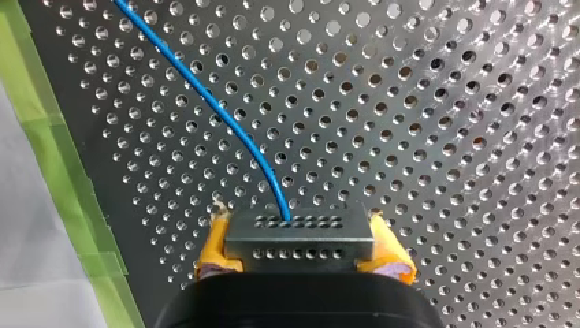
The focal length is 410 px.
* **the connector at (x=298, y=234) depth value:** 113 mm
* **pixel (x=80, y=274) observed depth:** 385 mm
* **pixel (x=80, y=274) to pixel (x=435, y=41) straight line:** 360 mm
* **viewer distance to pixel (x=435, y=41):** 265 mm
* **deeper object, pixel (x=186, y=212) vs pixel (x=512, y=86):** Pixel (x=186, y=212)
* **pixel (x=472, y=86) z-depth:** 276 mm
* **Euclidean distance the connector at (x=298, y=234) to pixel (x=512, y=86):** 223 mm
